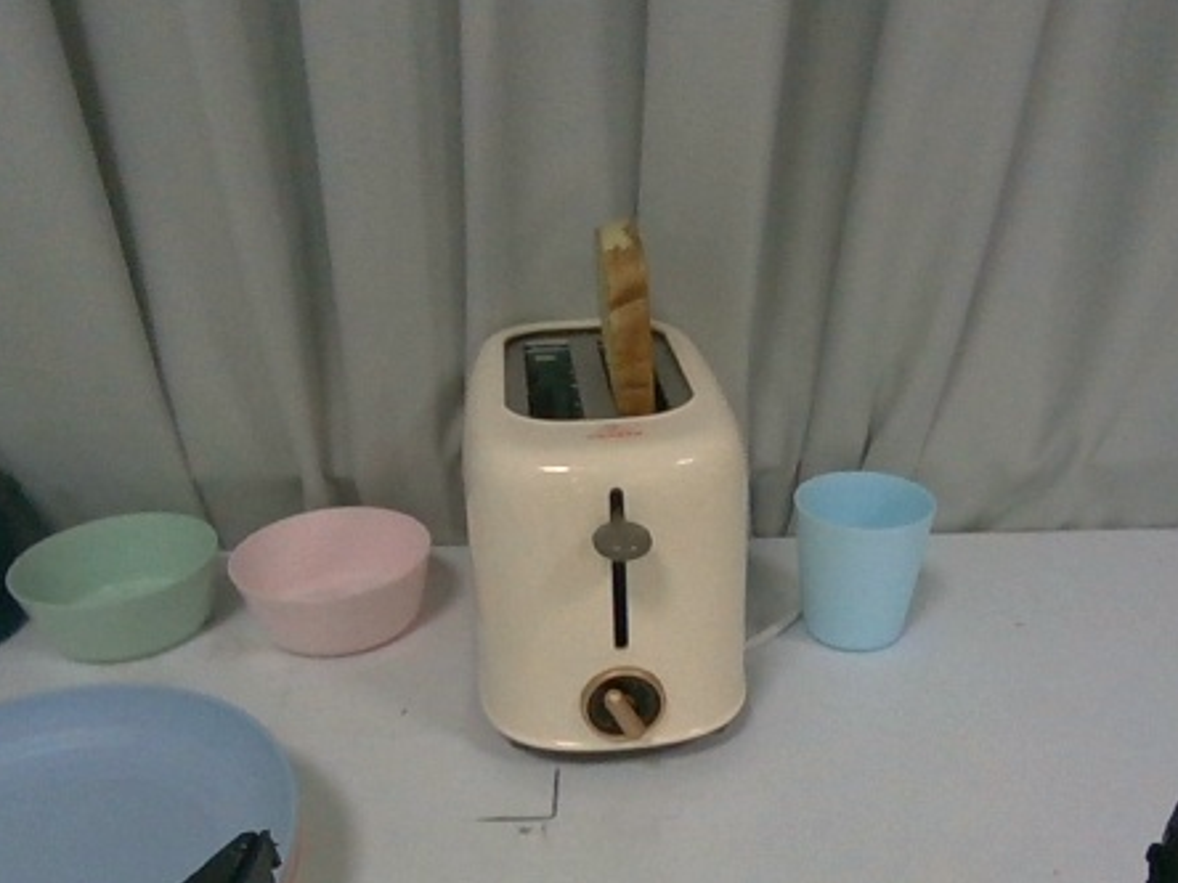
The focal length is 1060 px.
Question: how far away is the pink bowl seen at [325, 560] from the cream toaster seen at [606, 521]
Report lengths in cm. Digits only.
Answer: 29.3

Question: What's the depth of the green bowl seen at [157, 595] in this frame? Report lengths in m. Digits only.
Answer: 0.608

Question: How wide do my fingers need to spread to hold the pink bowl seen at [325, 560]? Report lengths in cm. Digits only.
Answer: 11.5

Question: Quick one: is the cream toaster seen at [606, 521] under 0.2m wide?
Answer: yes

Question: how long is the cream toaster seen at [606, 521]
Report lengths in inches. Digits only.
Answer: 7.5

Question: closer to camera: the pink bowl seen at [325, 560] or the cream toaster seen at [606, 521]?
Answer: cream toaster

